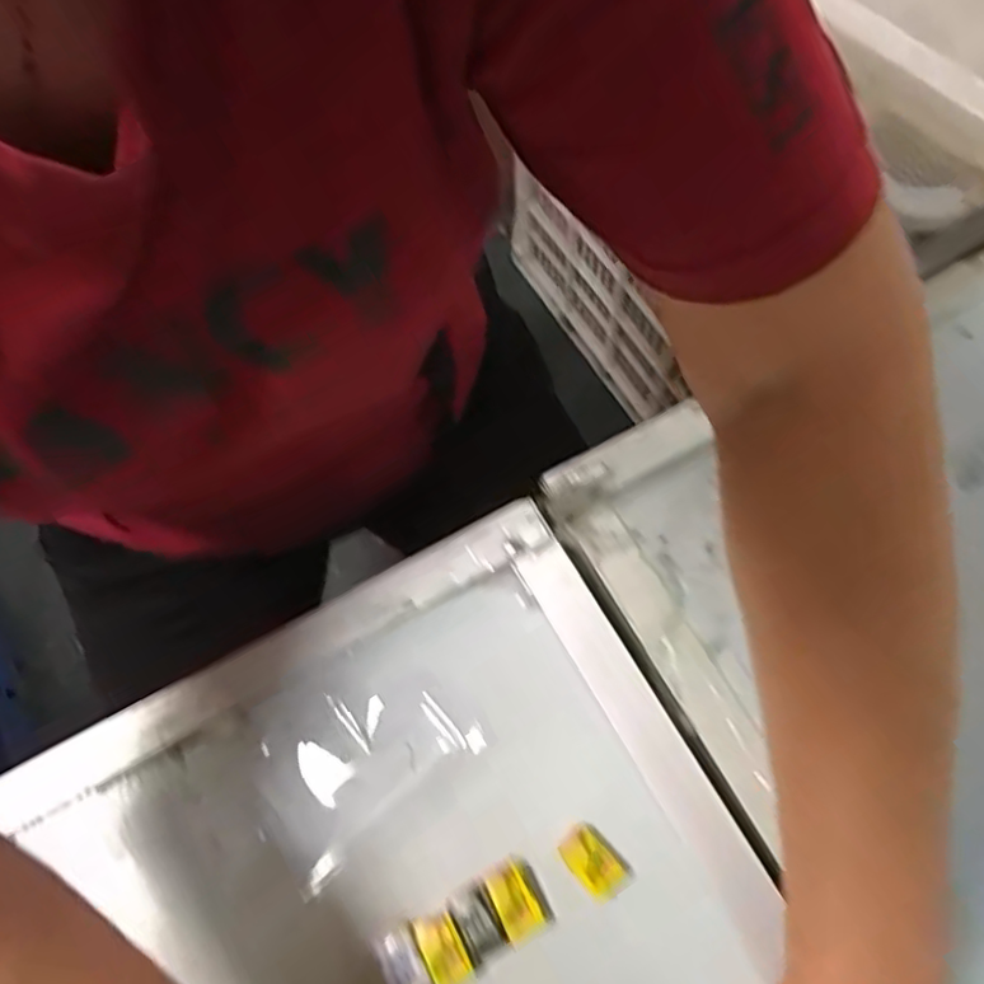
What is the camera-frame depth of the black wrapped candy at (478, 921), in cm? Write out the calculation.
Edge pixels: (464, 891), (492, 955)
Actual size across the view ≈ 2.9 cm
Apparent size = sqrt((492 - 464)^2 + (955 - 891)^2) = 70 px
Focal length ≈ 750 px
Distance from the camera = focal length * actual size / apparent size = 750 * 2.9 / 70 = 31.1 cm
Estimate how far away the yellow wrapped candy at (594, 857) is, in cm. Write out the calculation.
Edge pixels: (569, 833), (619, 890)
Actual size across the view ≈ 3.3 cm
Apparent size = sqrt((619 - 569)^2 + (890 - 833)^2) = 76 px
Distance from the camera = focal length * actual size / apparent size = 750 * 3.3 / 76 = 32.6 cm
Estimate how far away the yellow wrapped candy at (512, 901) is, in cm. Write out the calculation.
Edge pixels: (500, 865), (533, 934)
Actual size across the view ≈ 3.2 cm
Apparent size = sqrt((533 - 500)^2 + (934 - 865)^2) = 76 px
Distance from the camera = focal length * actual size / apparent size = 750 * 3.2 / 76 = 31.6 cm
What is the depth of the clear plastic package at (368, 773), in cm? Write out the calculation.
Edge pixels: (265, 827), (438, 677)
Actual size across the view ≈ 10.5 cm
Apparent size = sqrt((438 - 265)^2 + (827 - 677)^2) = 229 px
Distance from the camera = focal length * actual size / apparent size = 750 * 10.5 / 229 = 34.4 cm
